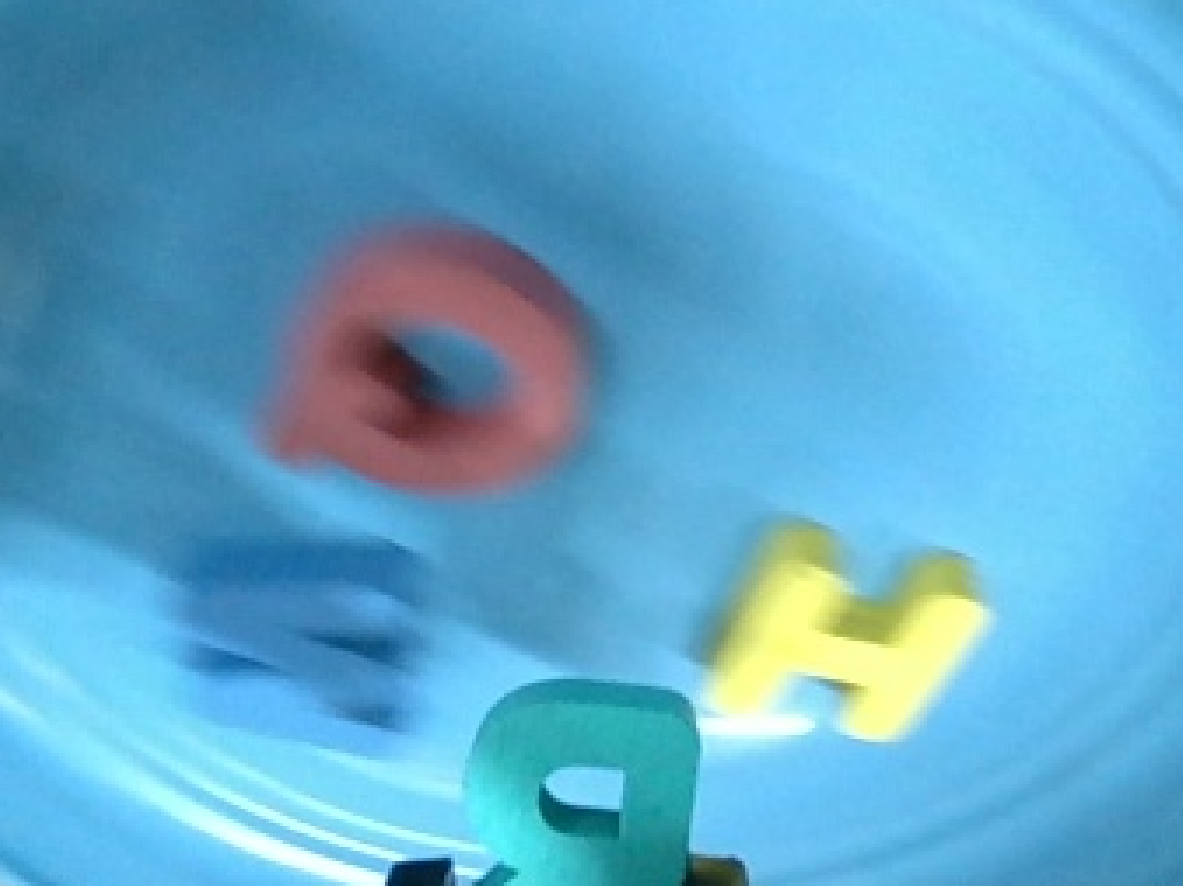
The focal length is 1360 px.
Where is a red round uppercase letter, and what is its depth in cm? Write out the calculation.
Position in the image: (355, 407)
Edges: (298, 326), (577, 392)
Size in pixels = √((577 - 298)² + (392 - 326)²) = 287 px
True size ≈ 3.0 cm
Depth = focal length × true size / size in pixels = 1360 × 3.0 / 287 = 14.2 cm
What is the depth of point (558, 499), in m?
0.165
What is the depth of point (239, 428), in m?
0.156
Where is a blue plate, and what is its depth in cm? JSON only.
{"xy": [978, 225], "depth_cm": 13.9}
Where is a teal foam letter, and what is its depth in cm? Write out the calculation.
Position in the image: (572, 863)
Edges: (475, 824), (688, 845)
Size in pixels = √((688 - 475)² + (845 - 824)²) = 214 px
True size ≈ 2.2 cm
Depth = focal length × true size / size in pixels = 1360 × 2.2 / 214 = 14.0 cm
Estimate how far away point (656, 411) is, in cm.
15.6
